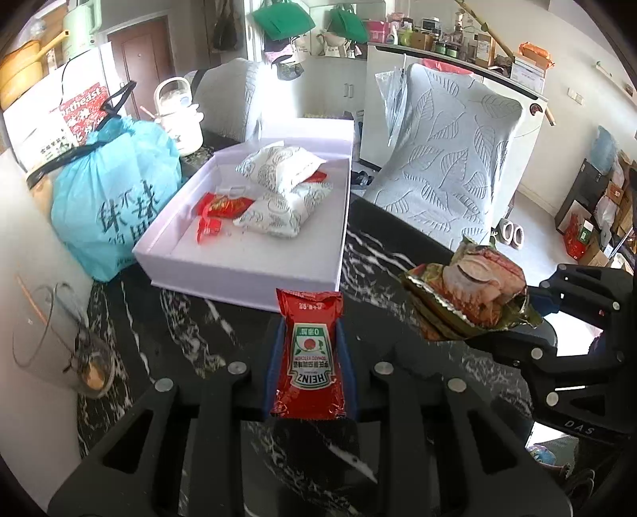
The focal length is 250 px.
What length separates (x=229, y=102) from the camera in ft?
1.78

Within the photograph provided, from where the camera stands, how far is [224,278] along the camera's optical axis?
21.4 centimetres

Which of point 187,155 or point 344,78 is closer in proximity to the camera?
point 187,155

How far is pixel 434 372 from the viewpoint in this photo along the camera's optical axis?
0.623 feet

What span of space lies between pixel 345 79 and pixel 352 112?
0.34m

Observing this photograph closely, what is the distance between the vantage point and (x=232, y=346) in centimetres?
21.5

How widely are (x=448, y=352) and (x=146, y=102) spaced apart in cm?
422.8

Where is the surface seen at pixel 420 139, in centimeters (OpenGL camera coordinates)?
(38.1, 40.2, -72.4)

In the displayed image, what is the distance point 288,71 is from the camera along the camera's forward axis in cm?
161.4

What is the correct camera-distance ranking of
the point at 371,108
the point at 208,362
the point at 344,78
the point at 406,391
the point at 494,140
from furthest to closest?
1. the point at 344,78
2. the point at 371,108
3. the point at 494,140
4. the point at 208,362
5. the point at 406,391

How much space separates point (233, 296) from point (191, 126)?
0.44 m

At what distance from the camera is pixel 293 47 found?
1409mm

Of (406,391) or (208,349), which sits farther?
(208,349)

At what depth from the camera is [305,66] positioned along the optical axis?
1.73m

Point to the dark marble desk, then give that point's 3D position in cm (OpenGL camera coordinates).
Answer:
(191, 326), at (-12.5, -7.5, -22.7)

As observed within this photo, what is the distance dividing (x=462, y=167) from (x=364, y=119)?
1.15 metres

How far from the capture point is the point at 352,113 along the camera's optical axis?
6.228 feet

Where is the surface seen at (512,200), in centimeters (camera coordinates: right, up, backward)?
(155.8, 42.3, -137.2)
